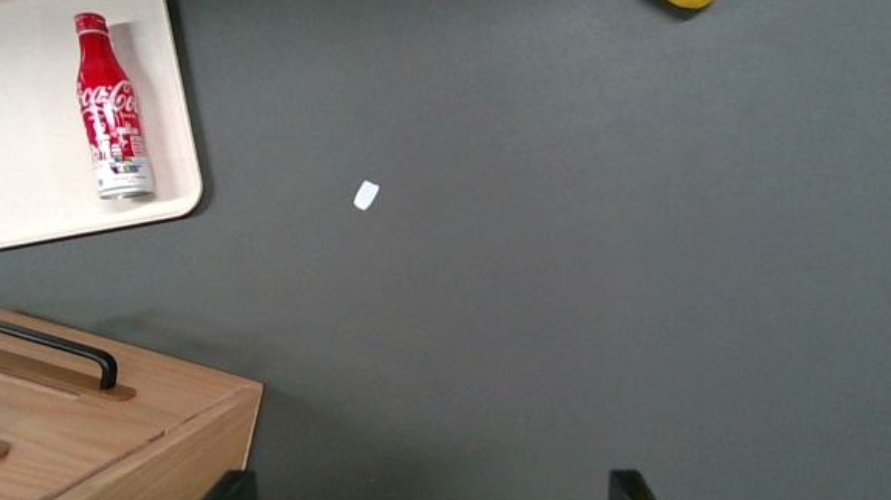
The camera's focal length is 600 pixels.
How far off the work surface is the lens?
The camera is 63.6 centimetres above the work surface.
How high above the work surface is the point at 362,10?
Relative to the work surface, the height of the point at 362,10 is 0.0 centimetres.
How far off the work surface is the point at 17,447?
Measured up from the work surface, the point at 17,447 is at 26.4 centimetres.
